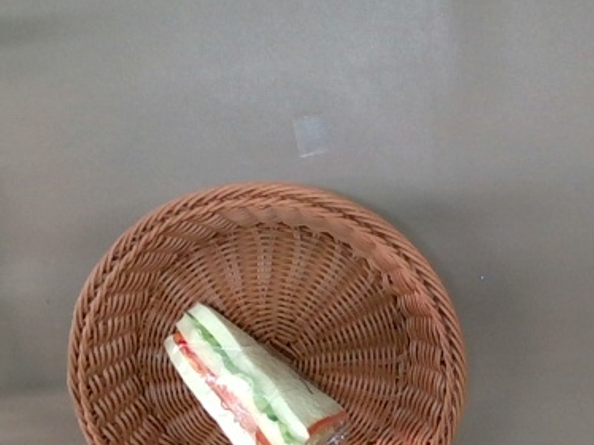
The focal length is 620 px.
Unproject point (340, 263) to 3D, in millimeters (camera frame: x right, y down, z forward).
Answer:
(35, 32, 482)

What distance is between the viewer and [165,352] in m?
0.497

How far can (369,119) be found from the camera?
0.477m

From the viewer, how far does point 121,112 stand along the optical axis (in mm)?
491

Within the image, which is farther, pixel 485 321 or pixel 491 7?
pixel 485 321

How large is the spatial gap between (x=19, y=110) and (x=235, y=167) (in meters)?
0.171

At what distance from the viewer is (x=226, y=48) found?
18.80 inches

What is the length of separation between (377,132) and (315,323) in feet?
0.520

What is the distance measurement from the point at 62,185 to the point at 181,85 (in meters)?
0.124

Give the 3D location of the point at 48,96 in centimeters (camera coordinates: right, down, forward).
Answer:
(-18.9, -9.6, 49.3)

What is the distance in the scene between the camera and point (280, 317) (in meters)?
0.495

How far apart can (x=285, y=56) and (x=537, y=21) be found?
0.191 metres

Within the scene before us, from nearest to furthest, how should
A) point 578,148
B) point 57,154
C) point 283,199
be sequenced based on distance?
point 283,199, point 578,148, point 57,154

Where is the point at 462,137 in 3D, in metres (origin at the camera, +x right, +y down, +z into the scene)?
(0.129, -0.066, 0.473)

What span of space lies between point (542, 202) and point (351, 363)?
0.654 ft

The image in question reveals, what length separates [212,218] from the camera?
45.8 centimetres

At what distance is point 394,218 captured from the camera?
48.6 cm

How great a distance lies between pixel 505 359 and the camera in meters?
0.495

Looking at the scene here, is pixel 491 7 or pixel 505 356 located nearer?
pixel 491 7

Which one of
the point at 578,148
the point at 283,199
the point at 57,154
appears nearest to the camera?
the point at 283,199

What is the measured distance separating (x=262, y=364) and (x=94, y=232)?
18.1 centimetres

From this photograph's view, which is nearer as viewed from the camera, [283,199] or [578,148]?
[283,199]

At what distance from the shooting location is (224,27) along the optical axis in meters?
0.475
